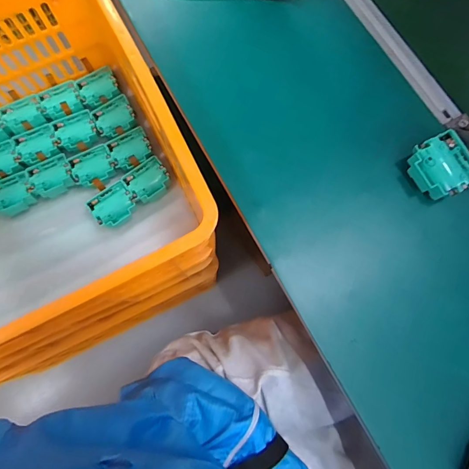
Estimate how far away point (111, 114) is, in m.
0.638
